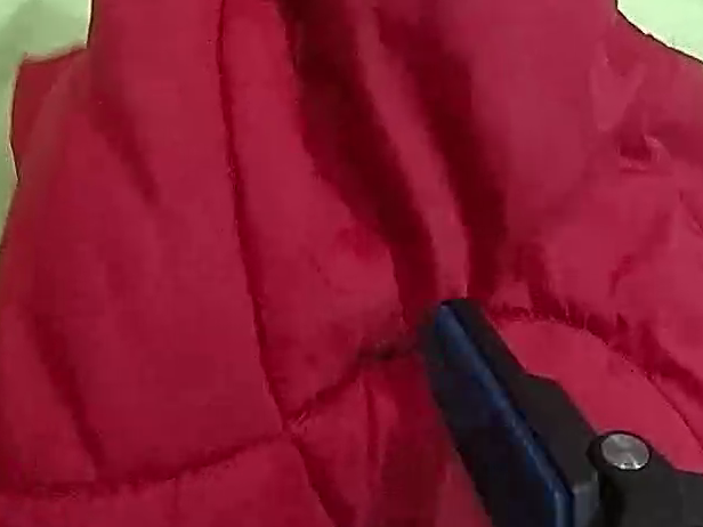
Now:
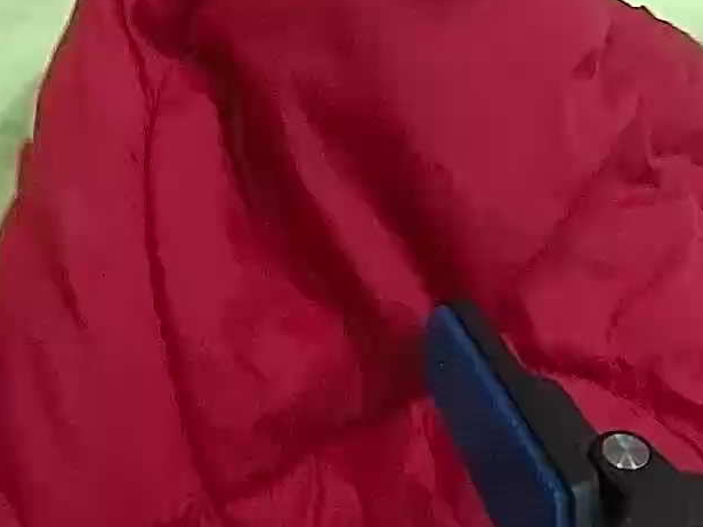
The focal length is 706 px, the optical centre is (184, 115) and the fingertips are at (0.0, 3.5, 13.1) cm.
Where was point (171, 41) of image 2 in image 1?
out of view
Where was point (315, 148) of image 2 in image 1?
[384, 65]
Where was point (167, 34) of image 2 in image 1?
out of view
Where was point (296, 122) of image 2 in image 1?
[368, 37]
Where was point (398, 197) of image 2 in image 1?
[451, 125]
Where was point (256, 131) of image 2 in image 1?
[321, 46]
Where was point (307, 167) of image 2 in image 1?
[375, 81]
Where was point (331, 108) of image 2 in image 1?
[401, 29]
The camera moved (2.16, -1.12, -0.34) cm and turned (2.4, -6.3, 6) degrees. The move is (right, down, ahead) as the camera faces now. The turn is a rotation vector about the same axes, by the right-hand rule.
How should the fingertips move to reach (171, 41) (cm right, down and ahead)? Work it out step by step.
In image 1: out of view, so can't triangulate
Depth by eye ≈ 16.0 cm
Right of the camera = (x − centre x) × depth ÷ focal length = (171 − 184) × 16.0 ÷ 706 = -0.3 cm
Down from the camera = (y − centre y) × depth ÷ focal length = (41 − 115) × 16.0 ÷ 706 = -1.7 cm
Offset = (right, down, depth) − fingertips = (-0.3, -1.7, 16.0) − (0.0, 3.5, 13.1) = (-0.3, -5.2, 2.9) cm
Between the fingers? no
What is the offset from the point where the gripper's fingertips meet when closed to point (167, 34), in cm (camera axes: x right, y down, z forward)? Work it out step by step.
In image 1: out of view, so can't triangulate
Depth by eye ≈ 16.0 cm
Right of the camera = (x − centre x) × depth ÷ focal length = (167 − 184) × 16.0 ÷ 706 = -0.4 cm
Down from the camera = (y − centre y) × depth ÷ focal length = (34 − 115) × 16.0 ÷ 706 = -1.8 cm
Offset = (right, down, depth) − fingertips = (-0.4, -1.8, 16.0) − (0.0, 3.5, 13.1) = (-0.4, -5.3, 2.9) cm
Between the fingers? no
